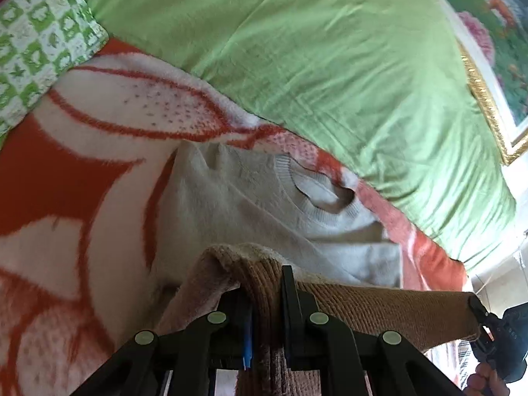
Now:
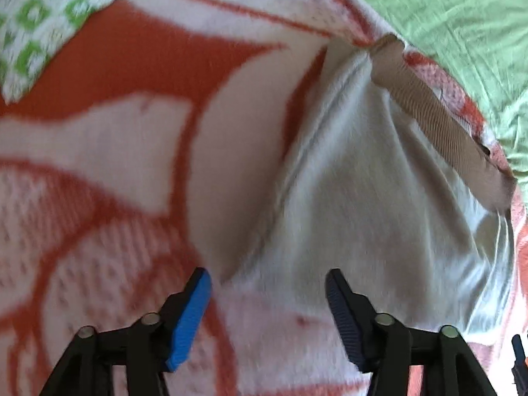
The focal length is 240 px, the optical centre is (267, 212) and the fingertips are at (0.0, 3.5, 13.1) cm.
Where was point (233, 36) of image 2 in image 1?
[106, 157]
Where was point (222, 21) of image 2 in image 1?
[99, 142]
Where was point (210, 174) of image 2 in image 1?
[101, 270]
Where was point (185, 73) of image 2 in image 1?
[75, 199]
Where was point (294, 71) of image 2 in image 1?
[150, 180]
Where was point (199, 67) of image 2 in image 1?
[84, 191]
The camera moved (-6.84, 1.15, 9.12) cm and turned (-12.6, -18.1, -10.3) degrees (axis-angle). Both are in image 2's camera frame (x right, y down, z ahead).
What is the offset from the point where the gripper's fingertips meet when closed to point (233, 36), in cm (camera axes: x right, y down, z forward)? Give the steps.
In image 1: (106, 157)
Lens distortion: too large to triangulate
Depth ≈ 18.5 cm
Right of the camera ≈ -3.3 cm
Down from the camera ≈ -17.0 cm
Offset = (right, down, depth) - fingertips = (-3.3, -17.0, 18.5) - (0.0, 3.5, 13.1) = (-3.3, -20.5, 5.4) cm
Between the fingers? no
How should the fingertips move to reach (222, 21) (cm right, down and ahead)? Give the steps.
In image 1: (99, 142)
Lens distortion: too large to triangulate
Depth ≈ 18.4 cm
Right of the camera ≈ -4.6 cm
Down from the camera ≈ -19.5 cm
Offset = (right, down, depth) - fingertips = (-4.6, -19.5, 18.4) - (0.0, 3.5, 13.1) = (-4.6, -23.0, 5.3) cm
Between the fingers? no
